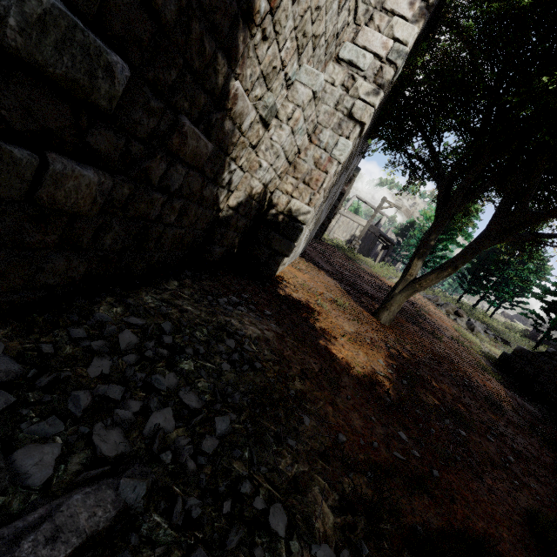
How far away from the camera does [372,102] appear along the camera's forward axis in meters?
5.91

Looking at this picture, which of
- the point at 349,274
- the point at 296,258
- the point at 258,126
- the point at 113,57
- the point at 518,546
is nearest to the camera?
the point at 113,57

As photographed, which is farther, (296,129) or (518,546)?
(296,129)

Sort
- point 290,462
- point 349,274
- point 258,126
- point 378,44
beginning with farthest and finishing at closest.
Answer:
1. point 349,274
2. point 378,44
3. point 258,126
4. point 290,462

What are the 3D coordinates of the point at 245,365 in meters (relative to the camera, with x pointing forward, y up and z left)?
(3.27, -1.03, 0.38)

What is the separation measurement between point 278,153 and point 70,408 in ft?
15.9

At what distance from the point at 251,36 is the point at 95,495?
14.5ft

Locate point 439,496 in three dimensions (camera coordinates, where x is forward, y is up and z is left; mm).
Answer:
(2986, -2338, -1722)

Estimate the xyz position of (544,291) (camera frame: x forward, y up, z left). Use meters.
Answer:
(21.44, -0.97, -20.47)

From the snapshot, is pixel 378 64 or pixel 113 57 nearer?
pixel 113 57

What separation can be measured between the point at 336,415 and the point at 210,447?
1778 millimetres

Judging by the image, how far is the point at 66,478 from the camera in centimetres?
162

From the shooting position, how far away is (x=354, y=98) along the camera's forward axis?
6.00 m

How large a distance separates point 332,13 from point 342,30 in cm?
96

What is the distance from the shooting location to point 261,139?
16.1ft

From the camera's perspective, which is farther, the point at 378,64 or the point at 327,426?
the point at 378,64

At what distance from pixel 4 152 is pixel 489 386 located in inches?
399

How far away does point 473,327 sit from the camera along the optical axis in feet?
51.9

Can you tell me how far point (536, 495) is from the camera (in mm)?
3898

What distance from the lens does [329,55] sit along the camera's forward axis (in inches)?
225

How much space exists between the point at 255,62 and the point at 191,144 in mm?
1472

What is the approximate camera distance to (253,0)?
2.95m

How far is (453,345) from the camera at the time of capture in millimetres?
9430
